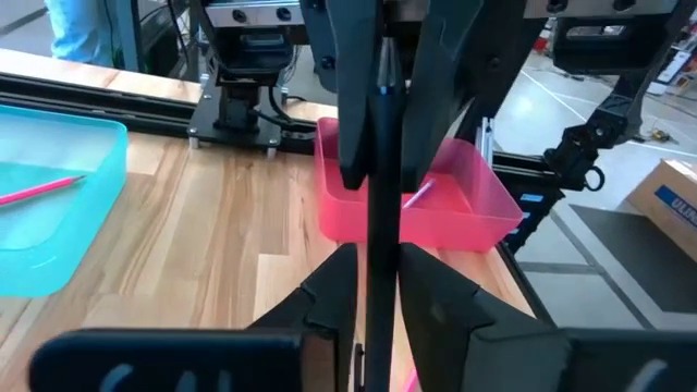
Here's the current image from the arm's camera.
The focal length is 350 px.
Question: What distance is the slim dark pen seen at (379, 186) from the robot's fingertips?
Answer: About 2.5 cm.

